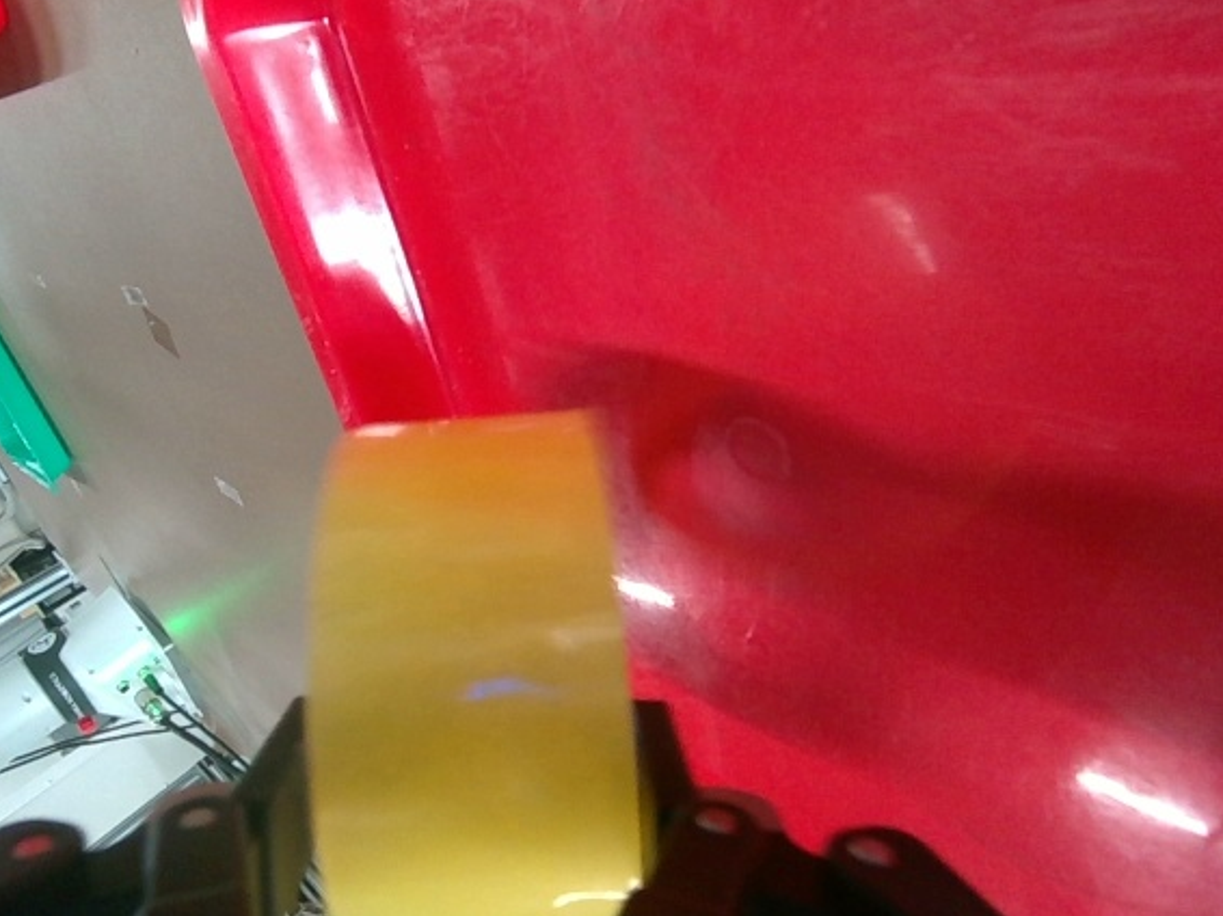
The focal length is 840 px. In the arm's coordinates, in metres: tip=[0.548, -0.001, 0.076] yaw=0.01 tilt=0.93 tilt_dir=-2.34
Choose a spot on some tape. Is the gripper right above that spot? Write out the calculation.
Tape: pixel (474, 634)
Where the gripper would land: (711, 525)
Offset right in the picture ~ 0.005 m (measured parallel to the ground, though from here the point appears left of the landing spot)
Offset up in the picture ~ 0.046 m (measured parallel to the ground, though from here the point appears below the landing spot)
Picture right, in the arm's axes = (cos(yaw), sin(yaw)) = (cos(0.01), sin(0.01)) = (1.000, 0.010)
Picture up, in the arm's axes = (-sin(yaw), cos(yaw)) = (-0.010, 1.000)
Move = offset right * picture right + offset up * picture up = 0.005 * (1.000, 0.010) + 0.046 * (-0.010, 1.000) = (0.005, 0.046) m
New position = tip + move = (0.548, -0.001) + (0.005, 0.046) = (0.553, 0.045) m
Length of the move = sqrt(0.005**2 + 0.046**2) = 0.046 m
Lined up (within 0.02 m)? 0.046 >= 0.02, so no
